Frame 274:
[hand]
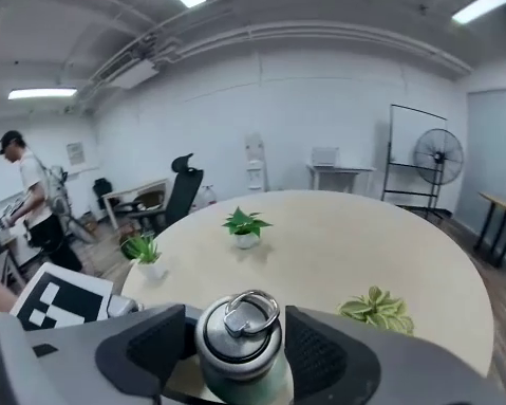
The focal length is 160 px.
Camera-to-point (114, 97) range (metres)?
2.67
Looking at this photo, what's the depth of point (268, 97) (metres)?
2.34
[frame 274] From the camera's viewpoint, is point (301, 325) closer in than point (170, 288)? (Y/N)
Y.
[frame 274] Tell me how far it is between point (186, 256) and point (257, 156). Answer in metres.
2.33
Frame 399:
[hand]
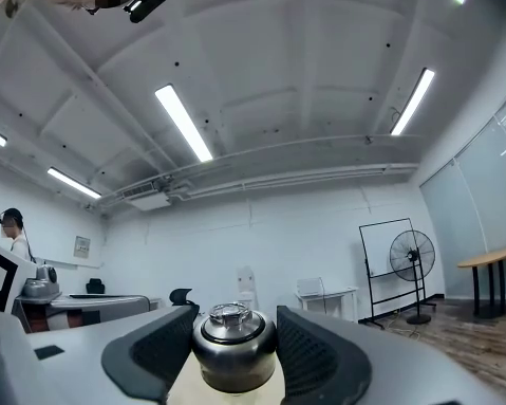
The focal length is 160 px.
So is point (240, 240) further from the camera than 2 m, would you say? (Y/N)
Y.
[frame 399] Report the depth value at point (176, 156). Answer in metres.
2.99
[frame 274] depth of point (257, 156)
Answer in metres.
2.53
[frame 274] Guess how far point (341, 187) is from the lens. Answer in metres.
2.51
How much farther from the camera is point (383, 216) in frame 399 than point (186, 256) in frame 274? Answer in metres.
2.41
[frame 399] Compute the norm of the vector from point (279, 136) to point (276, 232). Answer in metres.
1.91
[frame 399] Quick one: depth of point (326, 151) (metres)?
3.37
